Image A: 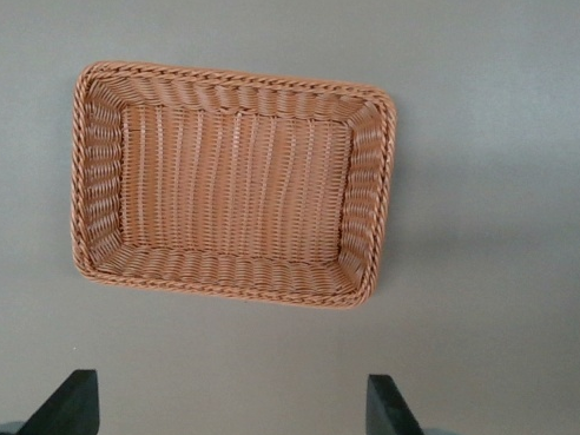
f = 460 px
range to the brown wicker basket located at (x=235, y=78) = 48.0 centimeters
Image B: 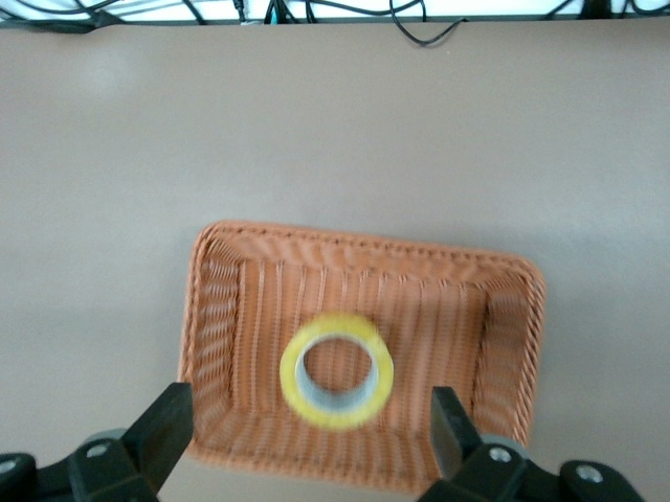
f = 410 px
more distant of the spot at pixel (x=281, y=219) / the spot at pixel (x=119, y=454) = The spot at pixel (x=281, y=219)
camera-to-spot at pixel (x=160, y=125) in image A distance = 53.8 centimeters
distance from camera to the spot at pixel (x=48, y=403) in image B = 46.9 centimeters
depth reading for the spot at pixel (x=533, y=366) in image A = 60.3 centimeters
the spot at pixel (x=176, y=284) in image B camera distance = 46.2 centimeters
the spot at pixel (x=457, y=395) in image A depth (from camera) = 60.6 centimeters
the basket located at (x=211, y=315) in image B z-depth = 42.3 centimeters
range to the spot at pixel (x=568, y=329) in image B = 45.0 centimeters
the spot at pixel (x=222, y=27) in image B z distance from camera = 45.7 centimeters
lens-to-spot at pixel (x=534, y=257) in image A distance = 58.3 centimeters
